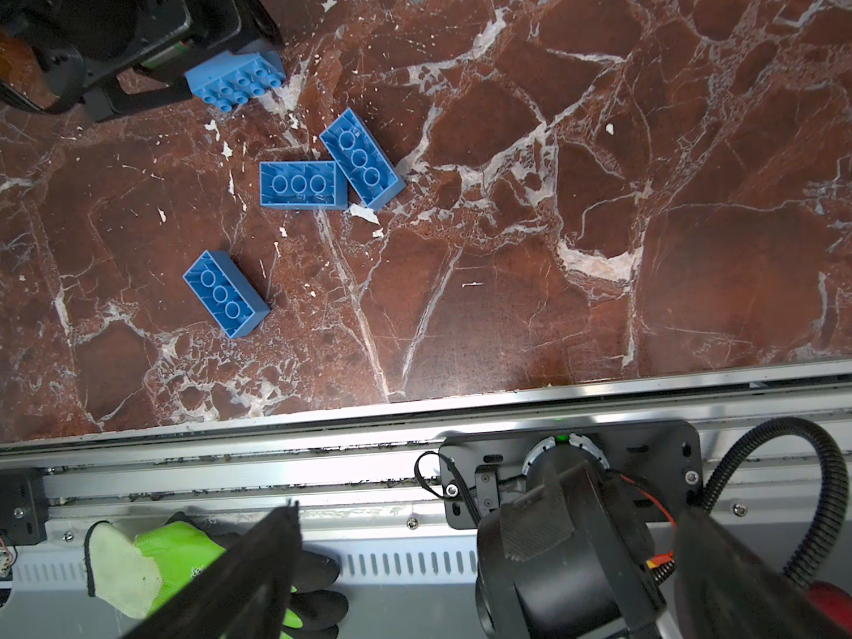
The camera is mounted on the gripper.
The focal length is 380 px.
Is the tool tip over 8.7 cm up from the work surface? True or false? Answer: true
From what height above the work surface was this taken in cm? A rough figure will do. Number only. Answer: 30
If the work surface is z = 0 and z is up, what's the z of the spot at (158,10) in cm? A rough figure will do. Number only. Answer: 11
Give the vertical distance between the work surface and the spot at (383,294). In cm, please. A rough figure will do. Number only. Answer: 0
